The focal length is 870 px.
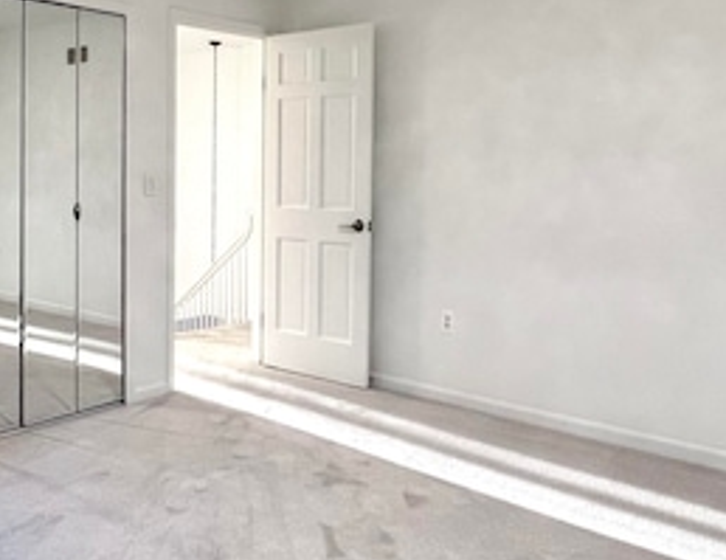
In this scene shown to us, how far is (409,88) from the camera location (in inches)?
188

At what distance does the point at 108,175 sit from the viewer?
424 centimetres

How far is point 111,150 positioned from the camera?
13.9ft

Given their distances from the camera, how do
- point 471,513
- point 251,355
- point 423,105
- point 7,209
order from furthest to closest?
point 251,355
point 423,105
point 7,209
point 471,513

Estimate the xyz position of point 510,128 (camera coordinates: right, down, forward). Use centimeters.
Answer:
(70, -76, 443)

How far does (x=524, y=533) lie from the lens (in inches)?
121

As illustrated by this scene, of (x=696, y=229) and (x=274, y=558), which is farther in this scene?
(x=696, y=229)

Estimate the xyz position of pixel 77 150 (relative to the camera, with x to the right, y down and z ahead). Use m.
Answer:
(-1.42, -0.64, 4.11)

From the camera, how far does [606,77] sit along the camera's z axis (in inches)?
162

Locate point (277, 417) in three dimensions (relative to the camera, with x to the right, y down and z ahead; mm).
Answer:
(-449, 684, 4324)

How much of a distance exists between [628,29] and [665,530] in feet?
7.07

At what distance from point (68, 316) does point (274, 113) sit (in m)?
1.82

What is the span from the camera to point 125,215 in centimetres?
432

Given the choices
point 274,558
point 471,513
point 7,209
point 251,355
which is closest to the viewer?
point 274,558

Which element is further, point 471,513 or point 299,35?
point 299,35

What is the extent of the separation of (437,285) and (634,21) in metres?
1.60

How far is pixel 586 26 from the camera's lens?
416 centimetres

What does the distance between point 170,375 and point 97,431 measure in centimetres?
81

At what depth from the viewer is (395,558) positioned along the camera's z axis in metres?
2.82

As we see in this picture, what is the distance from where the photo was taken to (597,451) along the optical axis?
409 cm

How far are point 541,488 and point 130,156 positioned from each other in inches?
97.9

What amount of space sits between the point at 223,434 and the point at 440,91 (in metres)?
2.12

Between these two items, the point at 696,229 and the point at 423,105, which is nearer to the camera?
the point at 696,229
